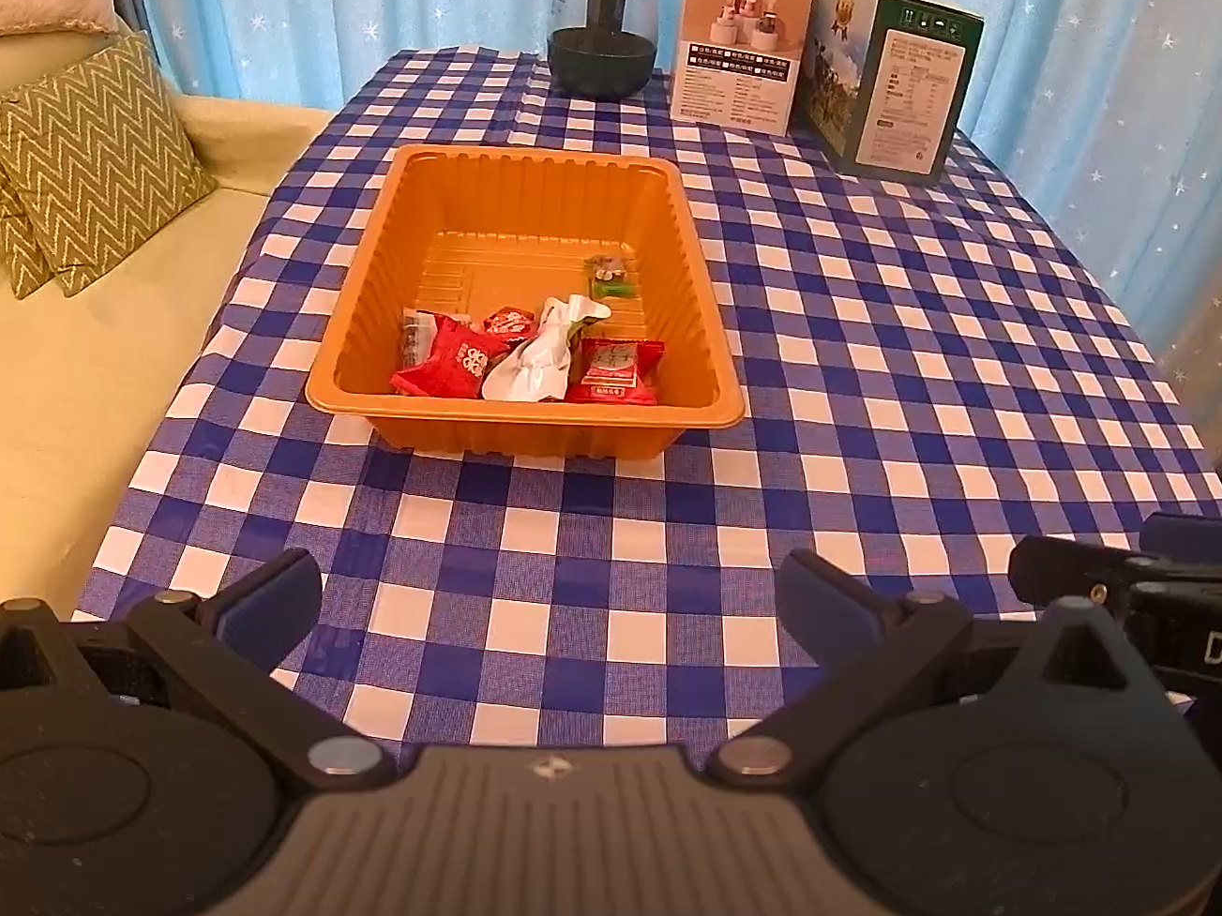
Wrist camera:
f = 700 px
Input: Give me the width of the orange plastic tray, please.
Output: roughly 215 mm
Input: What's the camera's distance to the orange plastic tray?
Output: The orange plastic tray sits about 537 mm away.
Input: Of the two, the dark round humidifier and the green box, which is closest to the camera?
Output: That's the green box.
